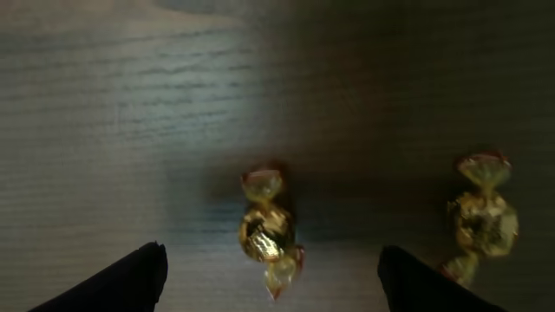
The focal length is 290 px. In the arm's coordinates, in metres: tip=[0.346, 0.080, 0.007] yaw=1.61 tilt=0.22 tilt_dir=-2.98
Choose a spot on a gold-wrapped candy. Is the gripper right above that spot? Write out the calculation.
Gold-wrapped candy: at (267, 229)
Going straight down, the gripper lands at: (277, 237)
Offset right in the picture ~ -0.004 m
Offset up in the picture ~ 0.002 m
Picture right, in the arm's axes = (cos(yaw), sin(yaw)) = (cos(1.61), sin(1.61)) = (-0.039, 0.999)
Picture up, in the arm's axes = (-sin(yaw), cos(yaw)) = (-0.999, -0.039)
Move = offset right * picture right + offset up * picture up = -0.004 * (-0.039, 0.999) + 0.002 * (-0.999, -0.039) = (-0.002, -0.004) m
New position = tip + move = (0.346, 0.080) + (-0.002, -0.004) = (0.344, 0.076) m
Length of the move = sqrt((-0.002)**2 + (-0.004)**2) = 0.004 m
Lined up (within 0.02 m)? 0.004 < 0.02, so yes
